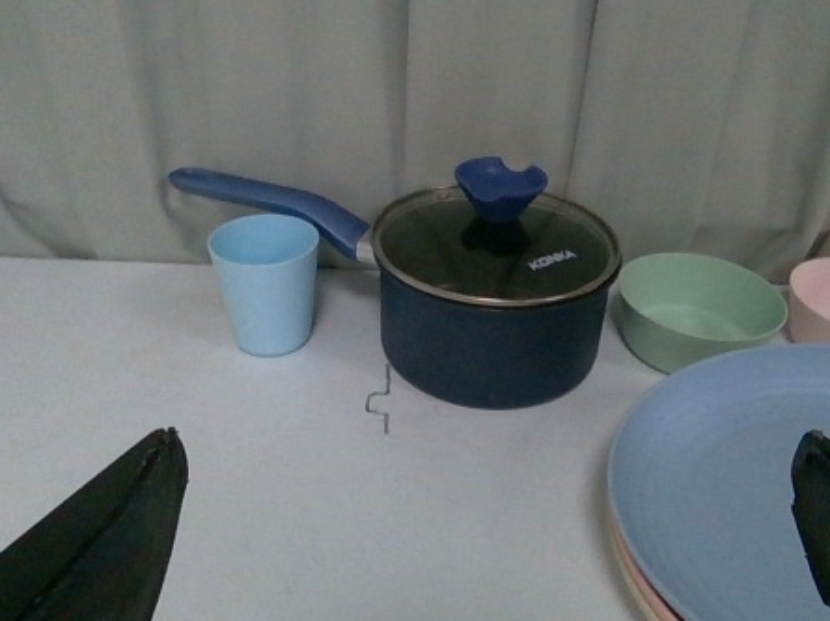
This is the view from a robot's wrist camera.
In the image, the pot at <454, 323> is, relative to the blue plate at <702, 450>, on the left.
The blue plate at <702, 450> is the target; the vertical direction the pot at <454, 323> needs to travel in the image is down.
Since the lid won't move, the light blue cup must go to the right in the image to meet it.
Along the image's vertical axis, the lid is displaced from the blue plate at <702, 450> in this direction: up.
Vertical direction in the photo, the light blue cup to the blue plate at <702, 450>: down.
